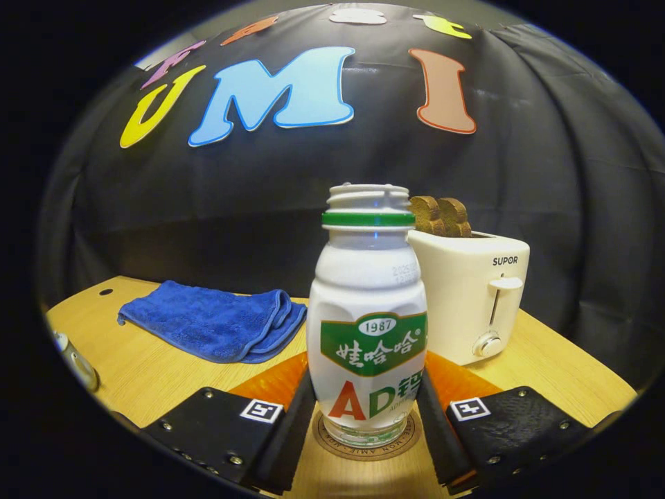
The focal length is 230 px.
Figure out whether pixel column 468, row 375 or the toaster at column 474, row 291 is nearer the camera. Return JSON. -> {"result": "pixel column 468, row 375"}
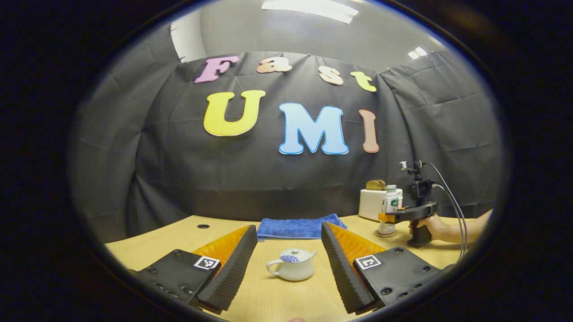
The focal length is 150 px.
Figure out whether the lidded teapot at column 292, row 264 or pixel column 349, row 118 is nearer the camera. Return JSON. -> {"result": "lidded teapot at column 292, row 264"}
